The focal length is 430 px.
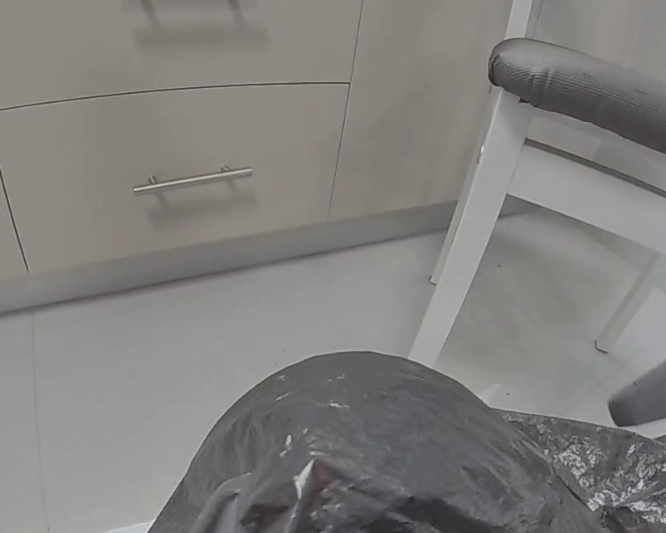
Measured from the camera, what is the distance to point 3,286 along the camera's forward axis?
511 millimetres

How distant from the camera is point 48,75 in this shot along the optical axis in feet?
1.171

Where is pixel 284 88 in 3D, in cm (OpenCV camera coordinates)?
(-5.6, -22.5, 51.8)

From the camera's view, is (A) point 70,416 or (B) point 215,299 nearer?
(A) point 70,416

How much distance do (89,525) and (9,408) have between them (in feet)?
0.634

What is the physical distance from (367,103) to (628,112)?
1.358 feet

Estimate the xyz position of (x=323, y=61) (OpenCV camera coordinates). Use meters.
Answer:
(-0.007, -0.263, 0.522)

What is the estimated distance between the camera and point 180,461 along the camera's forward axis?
0.442 m

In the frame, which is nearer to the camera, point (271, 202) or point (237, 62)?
point (237, 62)

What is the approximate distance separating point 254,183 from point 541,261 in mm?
686

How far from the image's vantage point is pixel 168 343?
0.573 meters

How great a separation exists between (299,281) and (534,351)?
1.368 feet

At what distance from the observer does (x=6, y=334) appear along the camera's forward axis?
50.8cm

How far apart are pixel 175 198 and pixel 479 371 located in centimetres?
51.1

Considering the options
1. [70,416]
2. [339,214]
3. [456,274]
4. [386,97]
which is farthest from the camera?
[339,214]

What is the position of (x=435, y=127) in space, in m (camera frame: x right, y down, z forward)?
(0.174, -0.229, 0.701)

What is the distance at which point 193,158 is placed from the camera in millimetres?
509

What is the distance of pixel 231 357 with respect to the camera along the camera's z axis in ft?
1.896

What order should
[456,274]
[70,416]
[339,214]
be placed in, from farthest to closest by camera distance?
[339,214] > [70,416] > [456,274]

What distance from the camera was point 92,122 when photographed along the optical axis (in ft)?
1.356

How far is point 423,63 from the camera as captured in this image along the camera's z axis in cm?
60.8
